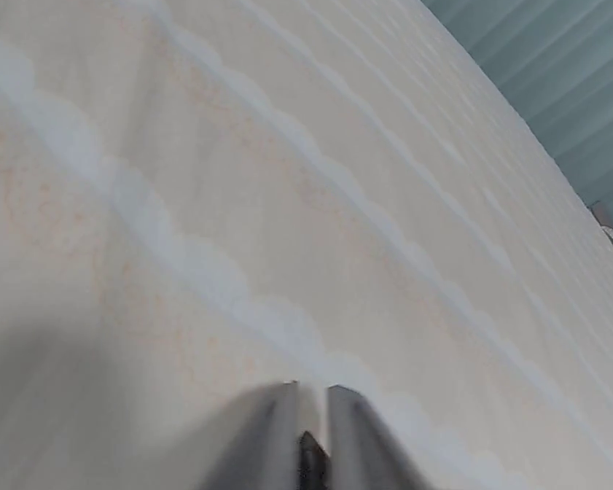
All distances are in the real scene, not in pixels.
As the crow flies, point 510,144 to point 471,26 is 87.9 centimetres.
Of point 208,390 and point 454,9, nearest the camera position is point 208,390.
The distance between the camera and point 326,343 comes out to 12.0 centimetres.
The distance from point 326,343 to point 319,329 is 0.5 centimetres.
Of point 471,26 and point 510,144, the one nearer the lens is point 510,144.
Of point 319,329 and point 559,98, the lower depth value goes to point 319,329.
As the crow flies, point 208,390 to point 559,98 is 157.8 centimetres.
